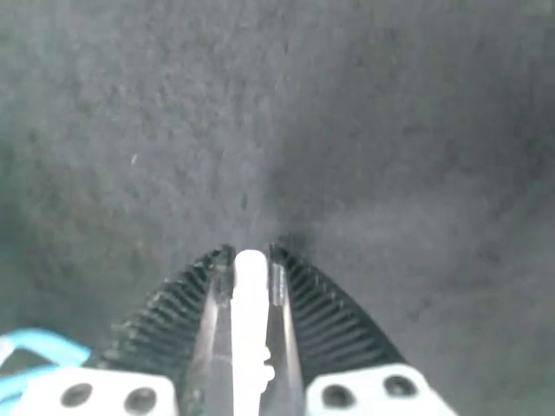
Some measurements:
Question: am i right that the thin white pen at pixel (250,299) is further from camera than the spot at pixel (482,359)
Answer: No.

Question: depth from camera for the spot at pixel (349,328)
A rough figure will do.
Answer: About 9 cm.

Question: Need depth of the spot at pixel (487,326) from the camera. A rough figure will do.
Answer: About 16 cm.

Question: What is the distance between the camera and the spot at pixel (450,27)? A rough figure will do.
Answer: About 10 cm.

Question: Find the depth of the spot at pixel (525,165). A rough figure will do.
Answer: About 12 cm.

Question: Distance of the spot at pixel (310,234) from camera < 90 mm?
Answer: No.

